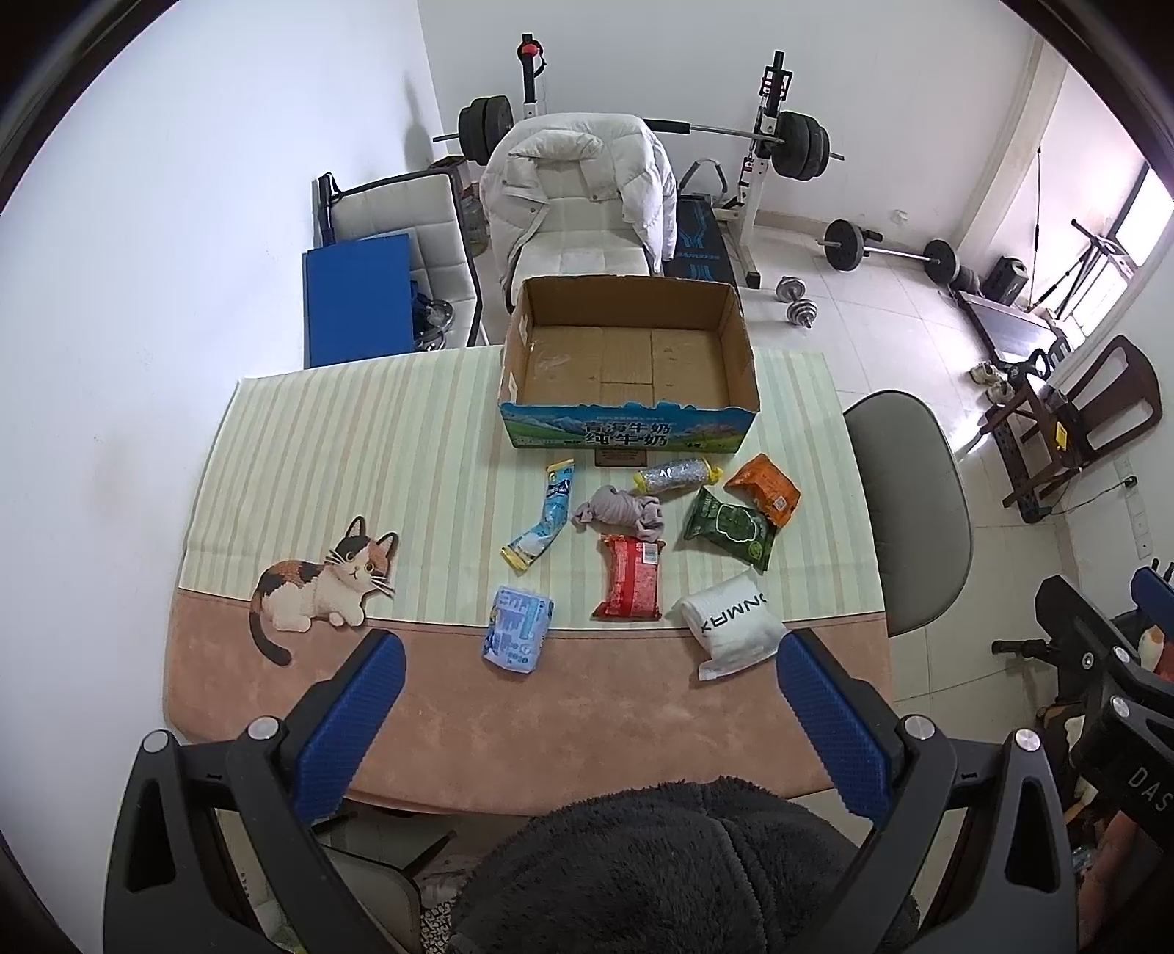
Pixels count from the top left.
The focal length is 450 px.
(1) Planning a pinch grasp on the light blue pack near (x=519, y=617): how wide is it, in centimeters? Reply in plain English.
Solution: My estimate is 6.7 cm.
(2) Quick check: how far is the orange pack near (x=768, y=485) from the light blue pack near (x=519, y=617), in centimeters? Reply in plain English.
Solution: They're about 36.1 cm apart.
